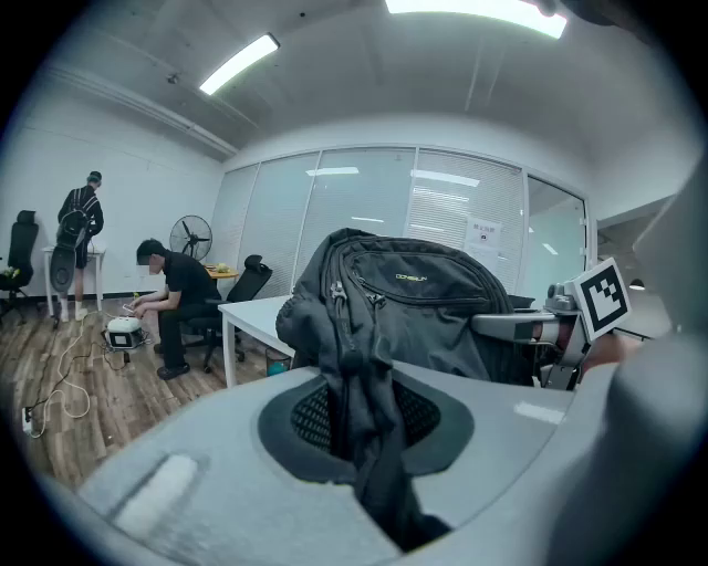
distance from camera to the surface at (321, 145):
164 centimetres
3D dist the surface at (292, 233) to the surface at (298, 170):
81 centimetres
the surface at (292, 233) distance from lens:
177 centimetres
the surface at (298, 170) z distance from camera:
176 centimetres
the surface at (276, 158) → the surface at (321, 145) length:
71 centimetres
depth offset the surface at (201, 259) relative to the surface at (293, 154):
34 centimetres
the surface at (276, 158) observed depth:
185 centimetres
